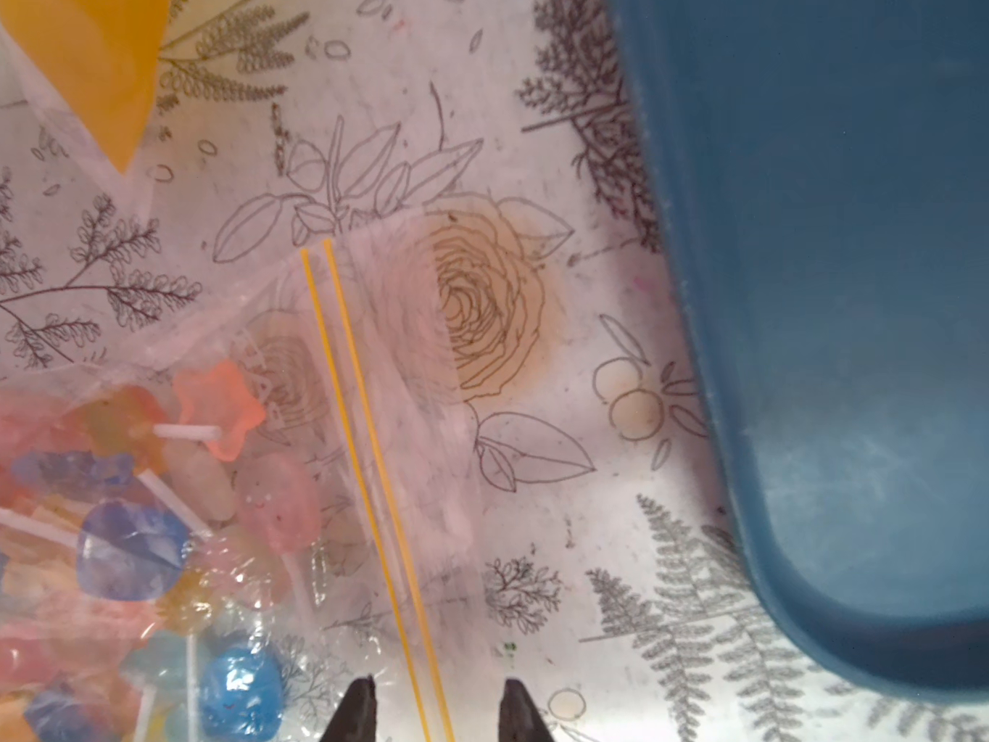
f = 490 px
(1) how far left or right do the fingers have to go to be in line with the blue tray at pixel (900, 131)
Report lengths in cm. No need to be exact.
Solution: Something like 8 cm to the right.
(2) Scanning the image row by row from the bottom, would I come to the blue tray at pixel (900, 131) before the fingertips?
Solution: Nope.
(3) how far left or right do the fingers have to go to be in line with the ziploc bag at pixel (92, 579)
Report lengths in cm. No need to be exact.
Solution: Something like 8 cm to the left.
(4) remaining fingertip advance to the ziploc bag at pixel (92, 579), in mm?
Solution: It's 25 mm.
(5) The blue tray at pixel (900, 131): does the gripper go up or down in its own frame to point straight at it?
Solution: Shift up.
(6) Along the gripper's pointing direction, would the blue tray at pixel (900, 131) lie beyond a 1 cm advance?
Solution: yep
